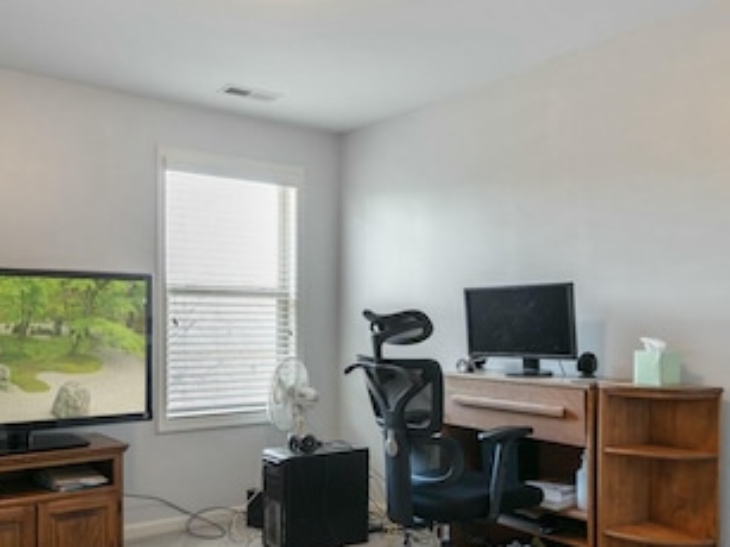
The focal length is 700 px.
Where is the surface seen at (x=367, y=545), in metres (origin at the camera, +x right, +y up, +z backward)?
(0.00, -1.55, -3.91)

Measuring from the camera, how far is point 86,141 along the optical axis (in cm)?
387

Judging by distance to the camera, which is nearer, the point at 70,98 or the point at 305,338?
the point at 70,98

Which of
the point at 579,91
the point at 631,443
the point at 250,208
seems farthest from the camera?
the point at 250,208

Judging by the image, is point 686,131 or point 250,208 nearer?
point 686,131

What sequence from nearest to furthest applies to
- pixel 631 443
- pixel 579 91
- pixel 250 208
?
pixel 631 443 → pixel 579 91 → pixel 250 208

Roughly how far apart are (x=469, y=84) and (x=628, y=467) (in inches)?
86.4

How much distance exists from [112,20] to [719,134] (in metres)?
2.60

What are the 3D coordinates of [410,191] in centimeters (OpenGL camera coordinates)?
(25, 50, -454)

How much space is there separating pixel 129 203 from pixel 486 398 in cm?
227

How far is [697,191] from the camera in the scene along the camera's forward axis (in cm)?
320

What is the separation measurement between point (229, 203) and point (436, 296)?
143 cm

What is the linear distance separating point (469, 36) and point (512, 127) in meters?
0.67

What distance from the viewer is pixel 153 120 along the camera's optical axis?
163 inches

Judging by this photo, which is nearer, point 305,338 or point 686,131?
point 686,131

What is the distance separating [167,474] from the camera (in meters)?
4.02

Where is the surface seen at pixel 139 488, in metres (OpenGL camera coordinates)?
(-1.33, -1.26, -3.89)

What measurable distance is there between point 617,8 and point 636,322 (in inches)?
52.9

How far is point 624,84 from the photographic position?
3498mm

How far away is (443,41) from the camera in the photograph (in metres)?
3.50

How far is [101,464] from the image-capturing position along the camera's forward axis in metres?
3.32

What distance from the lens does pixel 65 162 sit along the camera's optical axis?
3.78 metres

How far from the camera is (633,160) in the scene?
3442 mm
